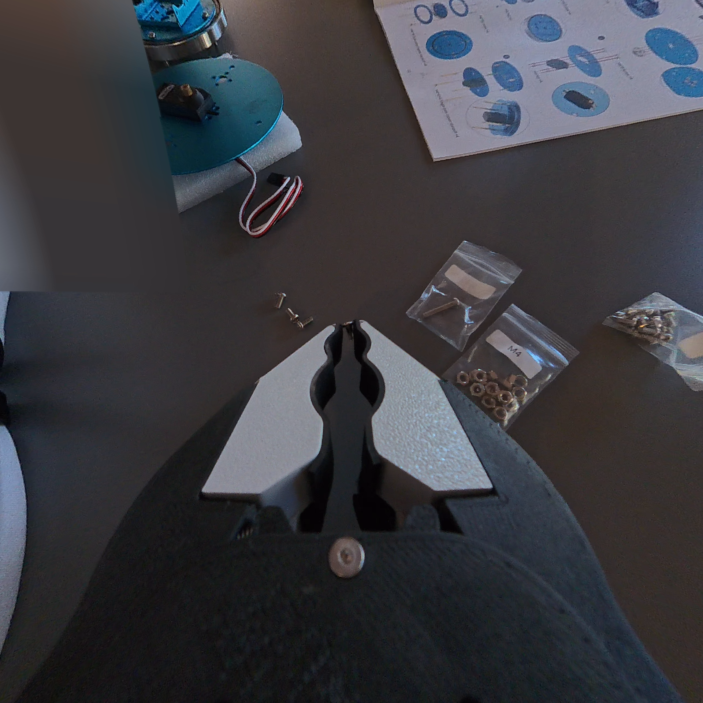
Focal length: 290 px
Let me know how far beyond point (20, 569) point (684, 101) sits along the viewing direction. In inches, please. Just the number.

2.9

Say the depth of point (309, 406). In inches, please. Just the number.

3.4

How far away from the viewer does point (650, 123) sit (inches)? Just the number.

8.3

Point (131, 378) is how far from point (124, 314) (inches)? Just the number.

1.8

